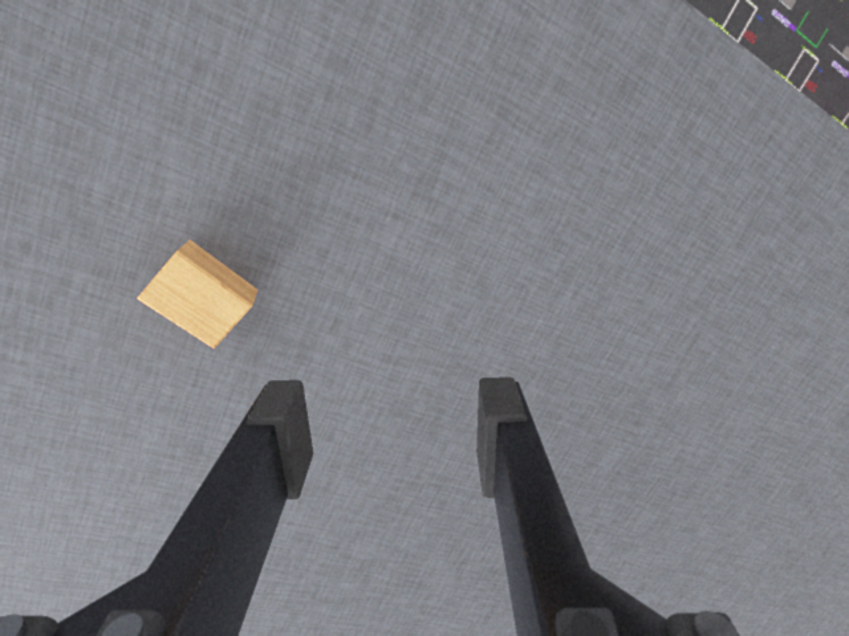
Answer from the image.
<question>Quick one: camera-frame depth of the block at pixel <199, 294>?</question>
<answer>14.3 cm</answer>
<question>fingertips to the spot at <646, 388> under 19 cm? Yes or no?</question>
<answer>yes</answer>
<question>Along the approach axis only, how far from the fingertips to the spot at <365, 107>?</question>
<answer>6.8 cm</answer>
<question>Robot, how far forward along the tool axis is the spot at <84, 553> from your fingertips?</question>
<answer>3.2 cm</answer>
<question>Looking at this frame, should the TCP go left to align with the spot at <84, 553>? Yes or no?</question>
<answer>yes</answer>
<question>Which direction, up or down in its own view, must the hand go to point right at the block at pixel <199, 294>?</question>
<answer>up</answer>
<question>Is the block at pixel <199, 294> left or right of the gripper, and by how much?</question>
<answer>left by 6.0 cm</answer>
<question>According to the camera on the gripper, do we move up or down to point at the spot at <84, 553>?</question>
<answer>down</answer>
